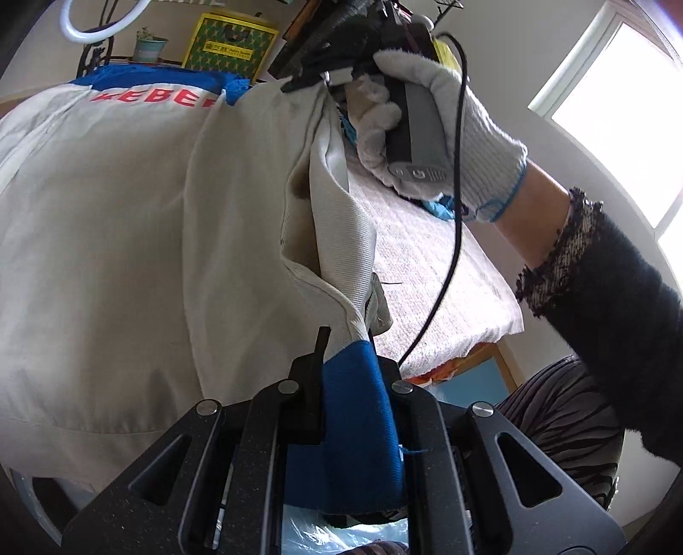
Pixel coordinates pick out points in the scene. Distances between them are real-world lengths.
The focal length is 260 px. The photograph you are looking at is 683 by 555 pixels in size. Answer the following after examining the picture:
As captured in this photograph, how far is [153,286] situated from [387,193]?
432 millimetres

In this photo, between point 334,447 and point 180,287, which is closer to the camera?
point 334,447

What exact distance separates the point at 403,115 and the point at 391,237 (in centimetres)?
22.8

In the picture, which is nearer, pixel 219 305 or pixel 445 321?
pixel 219 305

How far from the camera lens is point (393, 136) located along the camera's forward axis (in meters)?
0.155

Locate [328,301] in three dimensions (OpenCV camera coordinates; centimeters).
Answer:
(-0.6, 1.4, 11.3)

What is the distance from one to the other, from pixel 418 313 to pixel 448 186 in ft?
0.548

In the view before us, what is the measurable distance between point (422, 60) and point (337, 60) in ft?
0.284

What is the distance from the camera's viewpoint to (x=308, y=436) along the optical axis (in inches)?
2.47

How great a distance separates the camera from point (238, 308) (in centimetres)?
15.1

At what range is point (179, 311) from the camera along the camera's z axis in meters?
0.145

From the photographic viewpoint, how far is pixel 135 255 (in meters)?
0.143

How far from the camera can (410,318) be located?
0.895ft

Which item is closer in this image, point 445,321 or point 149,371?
point 149,371

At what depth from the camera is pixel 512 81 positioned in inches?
33.52

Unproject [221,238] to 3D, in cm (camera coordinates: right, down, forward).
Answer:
(-9.0, -2.4, 18.0)

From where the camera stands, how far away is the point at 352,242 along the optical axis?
0.130 m
